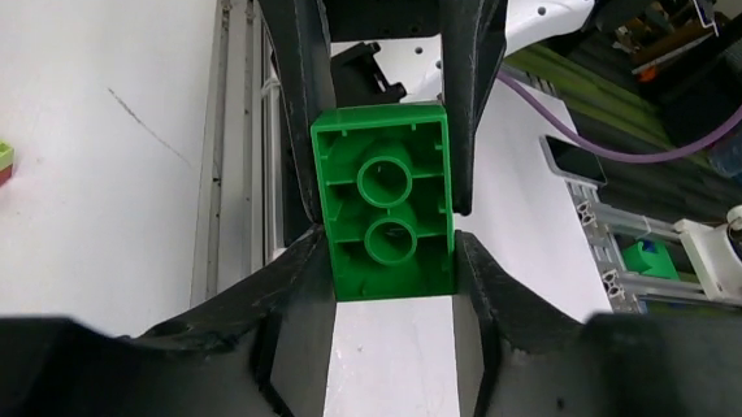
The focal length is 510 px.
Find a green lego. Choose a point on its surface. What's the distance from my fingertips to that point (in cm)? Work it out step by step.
Where the fingertips would meet: pixel (395, 239), depth ~ 14.9 cm
Green lego: pixel (382, 161), depth ~ 12.7 cm
Ahead = object depth - fingertip depth = 12.7 - 14.9 = -2.2 cm
Right of the fingertips ~ -0.2 cm
Down from the fingertips ~ -2.2 cm
Straight-line distance = sqrt(ahead**2 + right**2 + down**2) = sqrt((-2.2)**2 + (-0.2)**2 + (-2.2)**2) = 3.1 cm
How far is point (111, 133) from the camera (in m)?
0.43
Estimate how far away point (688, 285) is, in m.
0.87
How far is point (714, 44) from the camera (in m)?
3.79
